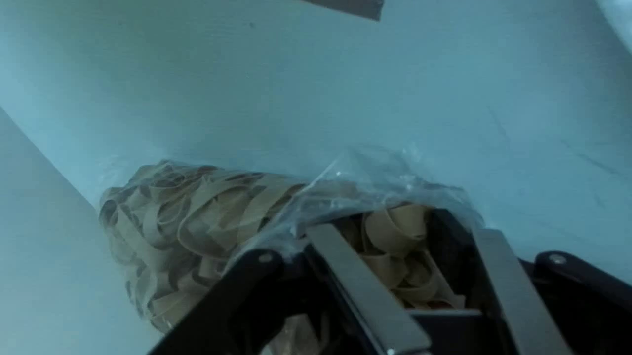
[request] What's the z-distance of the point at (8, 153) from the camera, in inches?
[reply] 19 inches
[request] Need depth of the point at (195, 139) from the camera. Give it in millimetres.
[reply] 249 millimetres
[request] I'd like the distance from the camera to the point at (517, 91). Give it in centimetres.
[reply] 12 centimetres
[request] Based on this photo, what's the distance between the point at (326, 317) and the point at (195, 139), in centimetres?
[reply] 18 centimetres
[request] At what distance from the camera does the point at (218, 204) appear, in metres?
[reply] 0.19 metres
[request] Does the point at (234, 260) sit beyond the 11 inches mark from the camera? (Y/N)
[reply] N
